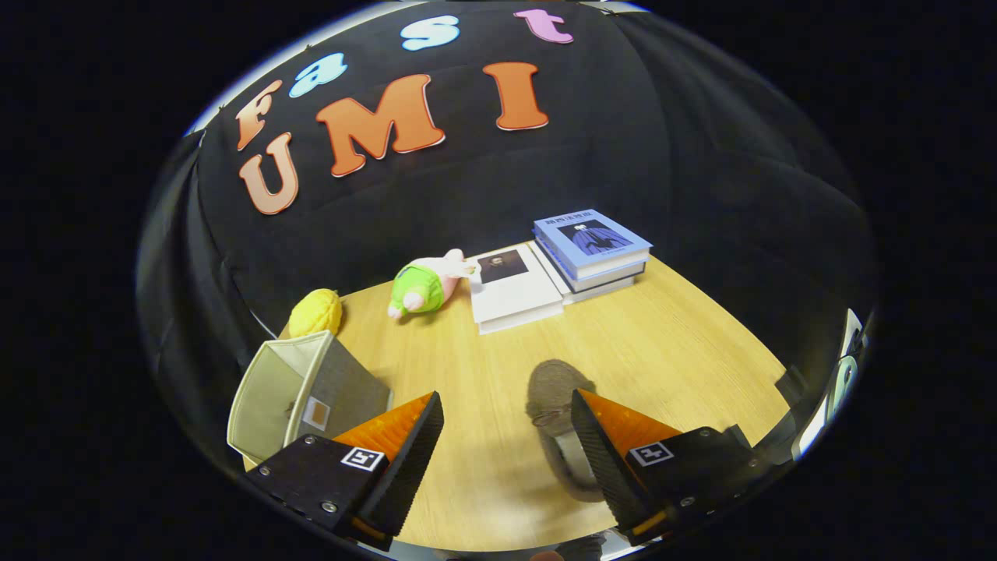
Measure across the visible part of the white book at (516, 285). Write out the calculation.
Actual size ≈ 15.9 cm
Endpoints: (471, 297), (548, 277)
Size in pixels = sqrt((548 - 471)^2 + (297 - 277)^2) = 80 px
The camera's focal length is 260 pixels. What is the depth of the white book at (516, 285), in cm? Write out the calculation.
Distance = focal length * actual size / size in pixels = 260 * 15.9 / 80 = 51.7 cm
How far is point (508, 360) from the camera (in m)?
0.390
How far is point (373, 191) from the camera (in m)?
0.628
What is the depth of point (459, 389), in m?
0.354
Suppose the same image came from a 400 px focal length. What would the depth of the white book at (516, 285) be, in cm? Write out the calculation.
Distance = focal length * actual size / size in pixels = 400 * 15.9 / 80 = 79.5 cm
